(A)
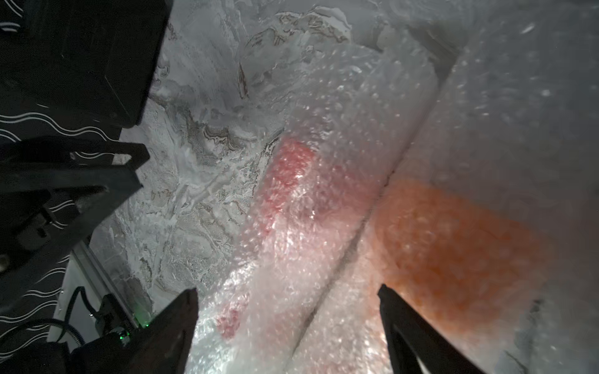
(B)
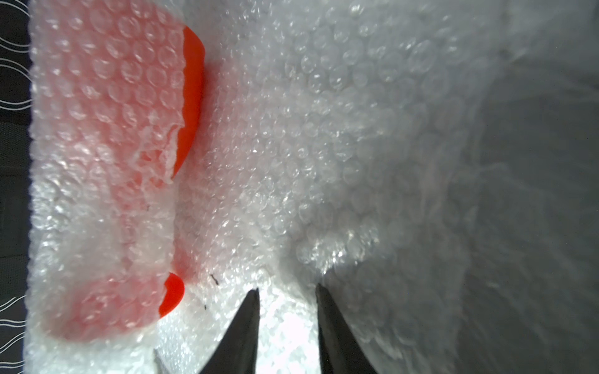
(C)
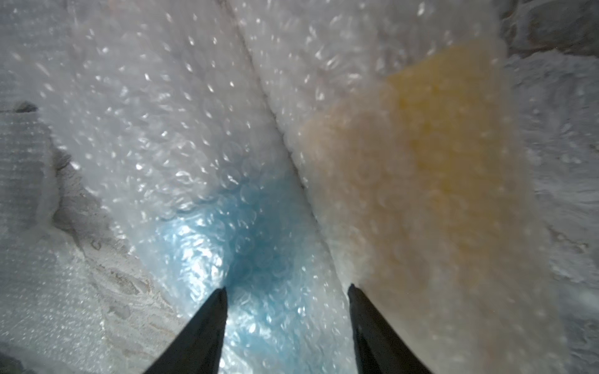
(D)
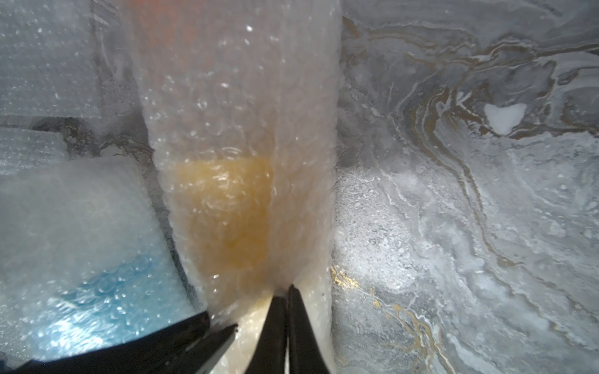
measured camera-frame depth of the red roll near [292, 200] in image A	5.9in
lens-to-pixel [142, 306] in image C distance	8.9in
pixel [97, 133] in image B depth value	3.5in
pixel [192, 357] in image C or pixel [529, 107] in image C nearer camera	pixel [192, 357] in image C
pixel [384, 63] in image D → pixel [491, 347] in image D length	8.3in
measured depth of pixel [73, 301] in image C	9.8in
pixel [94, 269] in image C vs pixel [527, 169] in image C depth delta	3.9in
